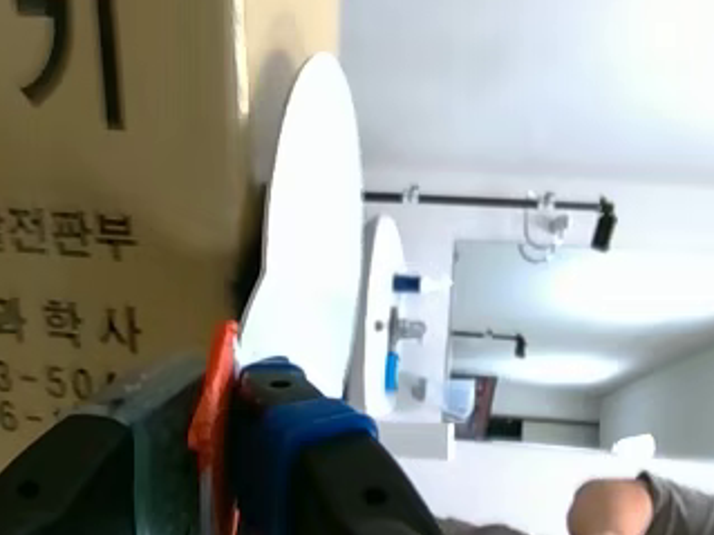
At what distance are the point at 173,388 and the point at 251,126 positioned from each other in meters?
0.047

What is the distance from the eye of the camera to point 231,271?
135 mm

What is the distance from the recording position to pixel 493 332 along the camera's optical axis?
288.3 cm

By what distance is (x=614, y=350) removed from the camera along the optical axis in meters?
2.798

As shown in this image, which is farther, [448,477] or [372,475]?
[448,477]

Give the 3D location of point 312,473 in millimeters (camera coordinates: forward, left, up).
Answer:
(87, 5, -21)

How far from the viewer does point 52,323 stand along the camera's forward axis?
0.465ft

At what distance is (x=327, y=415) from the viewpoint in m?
0.095

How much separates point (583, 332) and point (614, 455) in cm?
45.7

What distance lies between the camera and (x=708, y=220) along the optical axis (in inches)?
102.21

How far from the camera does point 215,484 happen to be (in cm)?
10.4

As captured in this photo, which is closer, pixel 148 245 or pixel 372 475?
pixel 372 475

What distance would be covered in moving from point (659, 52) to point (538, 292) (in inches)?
37.50

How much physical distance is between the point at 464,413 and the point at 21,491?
2.600 metres

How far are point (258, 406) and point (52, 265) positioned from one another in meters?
0.055

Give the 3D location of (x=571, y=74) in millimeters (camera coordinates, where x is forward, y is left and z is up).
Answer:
(2103, -493, 439)

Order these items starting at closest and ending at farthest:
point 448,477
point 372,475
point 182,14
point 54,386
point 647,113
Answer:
1. point 372,475
2. point 182,14
3. point 54,386
4. point 647,113
5. point 448,477

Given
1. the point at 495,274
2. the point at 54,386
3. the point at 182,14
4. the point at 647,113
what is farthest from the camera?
the point at 495,274

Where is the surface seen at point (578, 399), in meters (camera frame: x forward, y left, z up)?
(2.770, -0.696, -0.420)

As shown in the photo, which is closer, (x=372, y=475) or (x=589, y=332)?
(x=372, y=475)

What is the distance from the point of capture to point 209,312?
0.137 meters

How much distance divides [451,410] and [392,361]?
0.260m

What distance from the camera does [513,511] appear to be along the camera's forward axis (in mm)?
2455
